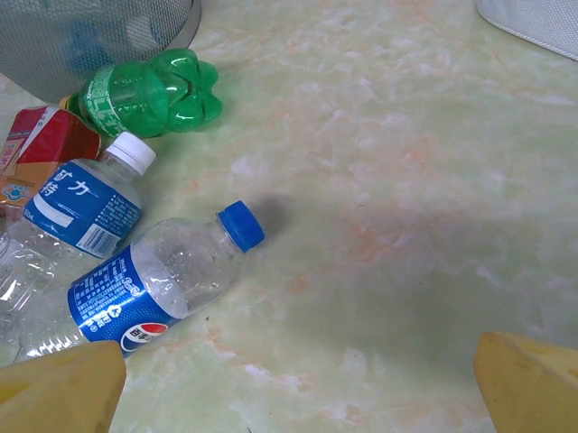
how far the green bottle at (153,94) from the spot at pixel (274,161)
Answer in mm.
~104 millimetres

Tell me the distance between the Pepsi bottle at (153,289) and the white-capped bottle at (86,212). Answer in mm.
~84 millimetres

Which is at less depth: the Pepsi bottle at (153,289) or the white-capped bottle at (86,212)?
the Pepsi bottle

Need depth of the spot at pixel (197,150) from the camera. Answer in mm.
~298 millimetres

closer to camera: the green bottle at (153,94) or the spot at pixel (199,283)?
the spot at pixel (199,283)

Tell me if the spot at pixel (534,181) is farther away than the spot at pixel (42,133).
no

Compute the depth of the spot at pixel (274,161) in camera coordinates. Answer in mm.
~270 millimetres

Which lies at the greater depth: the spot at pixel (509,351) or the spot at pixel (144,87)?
the spot at pixel (144,87)

